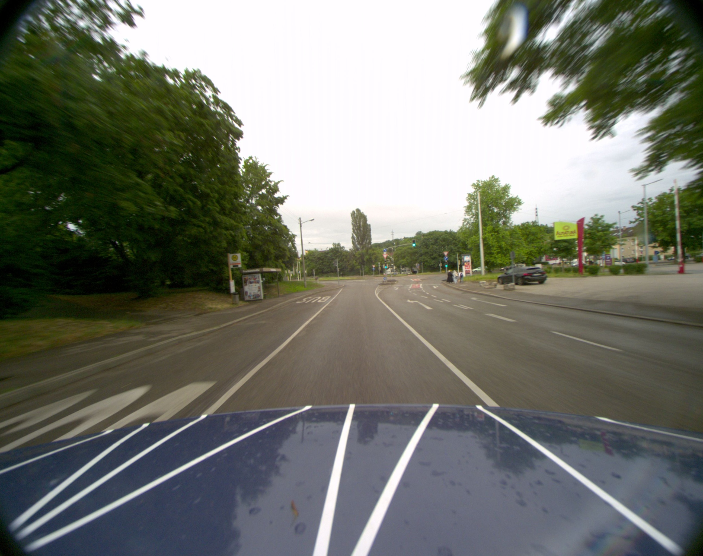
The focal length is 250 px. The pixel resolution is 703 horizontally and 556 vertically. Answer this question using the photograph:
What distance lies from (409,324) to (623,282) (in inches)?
621

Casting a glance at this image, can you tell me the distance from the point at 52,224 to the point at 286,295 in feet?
52.7

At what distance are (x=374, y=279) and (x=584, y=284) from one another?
115 ft

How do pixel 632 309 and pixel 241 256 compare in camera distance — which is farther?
pixel 241 256

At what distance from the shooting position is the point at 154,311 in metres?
13.4

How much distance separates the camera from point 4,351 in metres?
5.93

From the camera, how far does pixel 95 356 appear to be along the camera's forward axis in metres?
5.71

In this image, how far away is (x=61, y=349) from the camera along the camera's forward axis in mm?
6741

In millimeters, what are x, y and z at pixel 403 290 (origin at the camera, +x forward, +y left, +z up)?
(24483, -4997, -961)

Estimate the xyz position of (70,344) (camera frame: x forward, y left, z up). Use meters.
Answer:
(7.05, 8.07, -1.83)

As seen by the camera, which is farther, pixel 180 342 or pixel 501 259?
pixel 501 259

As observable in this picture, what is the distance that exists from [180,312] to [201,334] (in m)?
7.30

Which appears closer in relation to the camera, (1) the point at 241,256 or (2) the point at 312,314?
(2) the point at 312,314

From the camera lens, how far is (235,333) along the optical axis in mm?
8518

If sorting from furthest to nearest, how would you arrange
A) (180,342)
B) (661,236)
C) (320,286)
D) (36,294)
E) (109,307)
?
(661,236) → (320,286) → (109,307) → (36,294) → (180,342)

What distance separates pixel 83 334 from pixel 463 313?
43.0 feet

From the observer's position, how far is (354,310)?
42.2ft

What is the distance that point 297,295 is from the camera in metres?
24.3

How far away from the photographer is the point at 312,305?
16.1 m

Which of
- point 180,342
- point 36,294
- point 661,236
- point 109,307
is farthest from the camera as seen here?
point 661,236

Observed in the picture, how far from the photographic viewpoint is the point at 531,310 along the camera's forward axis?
9.65 m

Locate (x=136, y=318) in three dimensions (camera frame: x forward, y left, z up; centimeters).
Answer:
(1167, 1022, -178)

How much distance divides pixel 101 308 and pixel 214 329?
10613 millimetres
